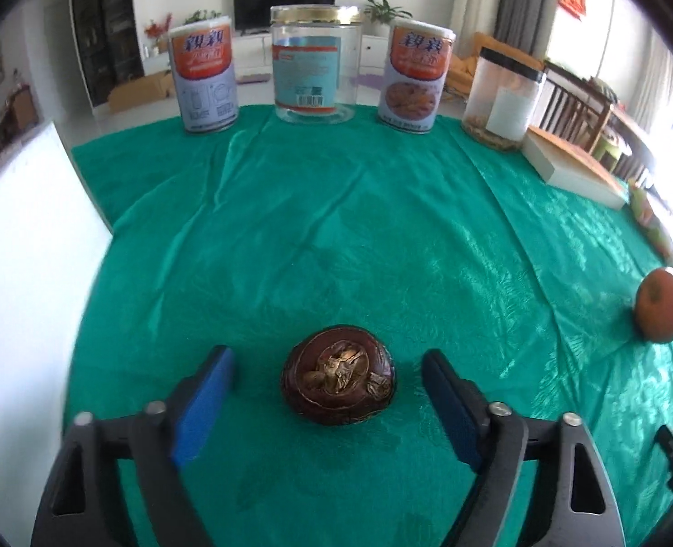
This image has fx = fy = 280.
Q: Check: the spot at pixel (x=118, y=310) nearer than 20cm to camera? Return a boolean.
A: true
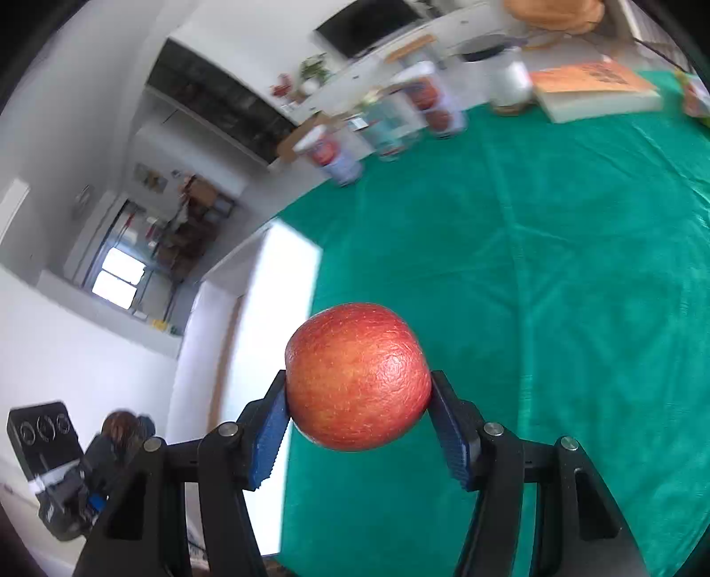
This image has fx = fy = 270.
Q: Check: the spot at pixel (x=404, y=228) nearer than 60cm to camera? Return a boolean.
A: true
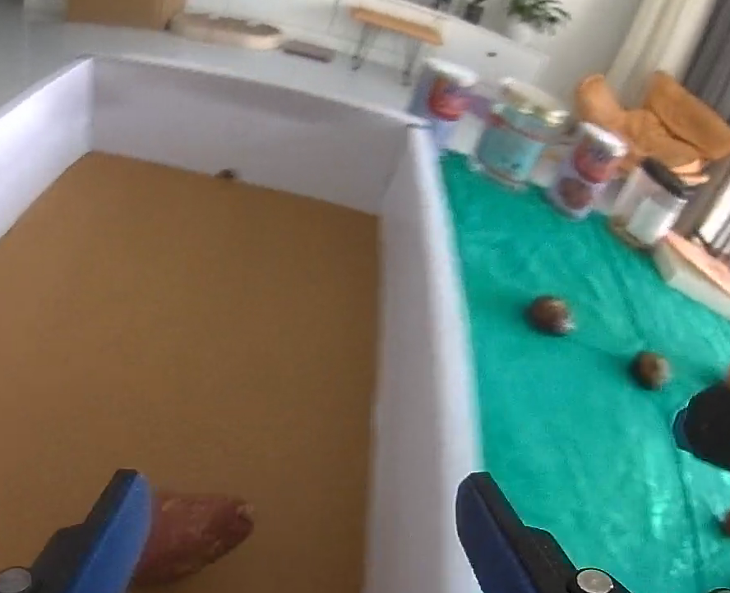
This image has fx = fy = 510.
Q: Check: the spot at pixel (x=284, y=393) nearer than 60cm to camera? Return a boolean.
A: true
